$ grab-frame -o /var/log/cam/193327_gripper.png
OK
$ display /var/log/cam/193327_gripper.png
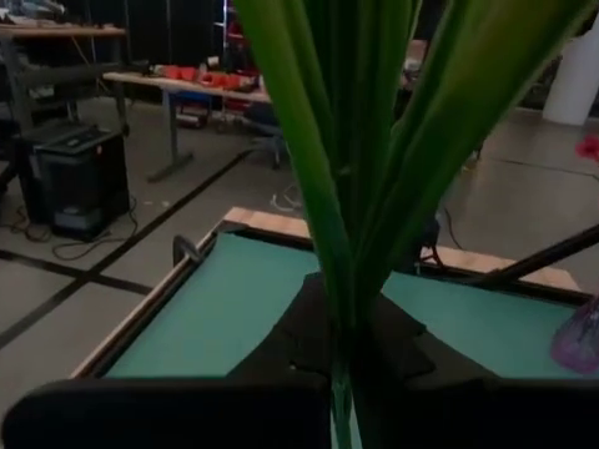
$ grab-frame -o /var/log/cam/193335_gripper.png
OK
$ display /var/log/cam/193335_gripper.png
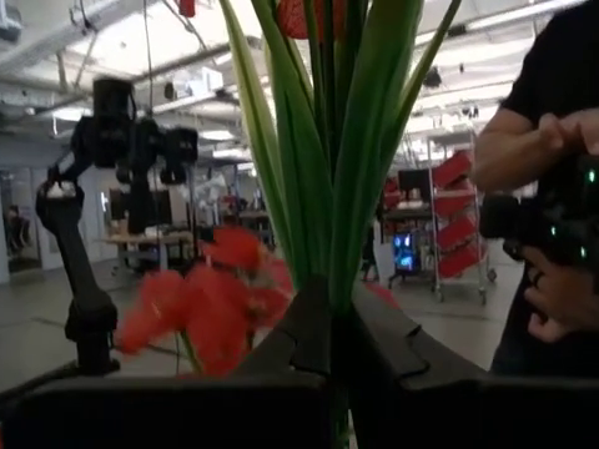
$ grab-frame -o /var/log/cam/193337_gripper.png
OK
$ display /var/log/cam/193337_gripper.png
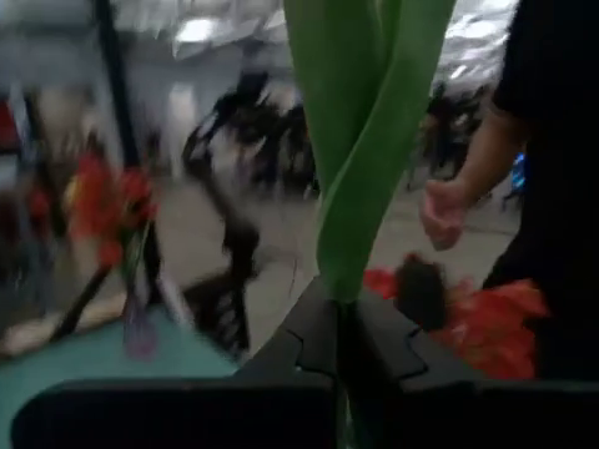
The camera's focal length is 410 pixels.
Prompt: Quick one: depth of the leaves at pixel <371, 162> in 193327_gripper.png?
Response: 0.08 m

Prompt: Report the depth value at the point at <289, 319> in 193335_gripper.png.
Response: 0.08 m

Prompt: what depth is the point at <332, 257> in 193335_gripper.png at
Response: 0.10 m

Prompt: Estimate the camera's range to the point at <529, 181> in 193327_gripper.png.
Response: 4.01 m

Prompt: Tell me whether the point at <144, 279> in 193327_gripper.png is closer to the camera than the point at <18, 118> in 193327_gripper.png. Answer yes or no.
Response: yes

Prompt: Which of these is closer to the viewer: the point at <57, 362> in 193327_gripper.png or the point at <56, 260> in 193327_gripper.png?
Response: the point at <57, 362> in 193327_gripper.png

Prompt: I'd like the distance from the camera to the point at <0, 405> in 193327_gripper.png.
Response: 1.44 m

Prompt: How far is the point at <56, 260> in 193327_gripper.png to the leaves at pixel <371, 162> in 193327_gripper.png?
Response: 2.56 m

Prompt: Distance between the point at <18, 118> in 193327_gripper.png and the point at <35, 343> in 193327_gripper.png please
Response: 2.17 m

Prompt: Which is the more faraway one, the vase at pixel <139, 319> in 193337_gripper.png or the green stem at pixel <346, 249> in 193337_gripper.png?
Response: the vase

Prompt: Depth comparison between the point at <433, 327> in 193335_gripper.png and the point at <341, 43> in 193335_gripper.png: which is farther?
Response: the point at <433, 327> in 193335_gripper.png

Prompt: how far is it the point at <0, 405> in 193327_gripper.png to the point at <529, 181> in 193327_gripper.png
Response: 4.39 m

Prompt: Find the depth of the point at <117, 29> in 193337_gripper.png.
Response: 0.78 m

